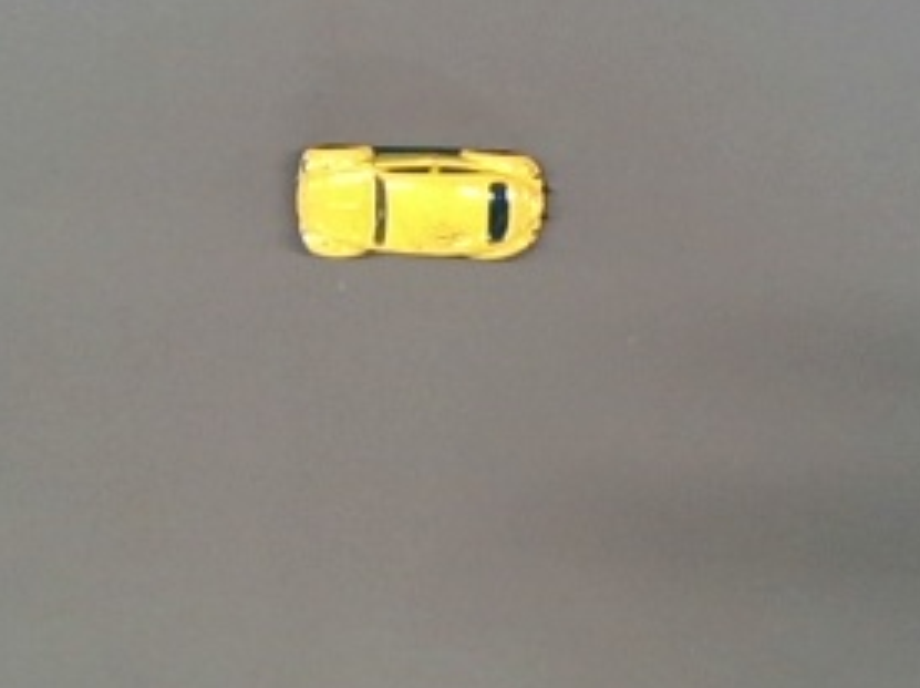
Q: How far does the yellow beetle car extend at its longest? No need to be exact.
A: About 106 mm, I think.
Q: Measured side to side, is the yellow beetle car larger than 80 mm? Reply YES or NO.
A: NO.
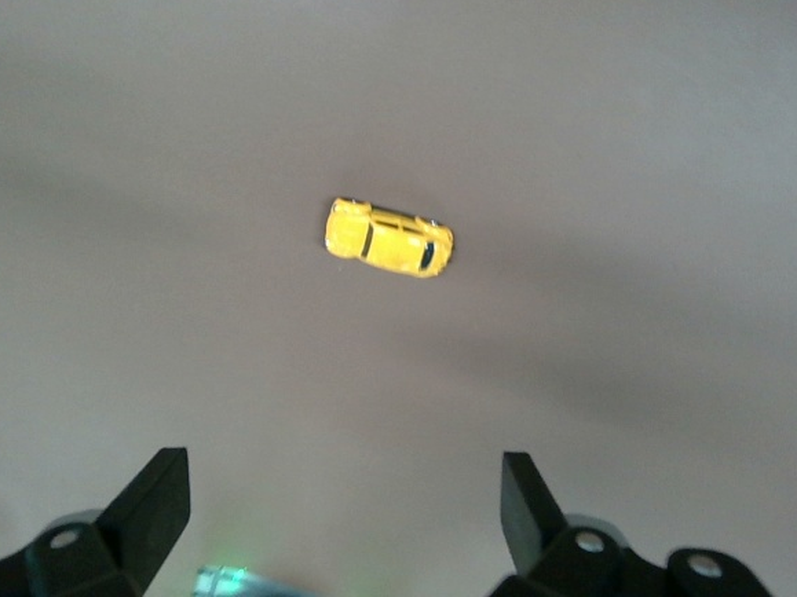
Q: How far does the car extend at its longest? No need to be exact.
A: About 105 mm, I think.
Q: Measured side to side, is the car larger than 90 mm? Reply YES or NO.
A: NO.
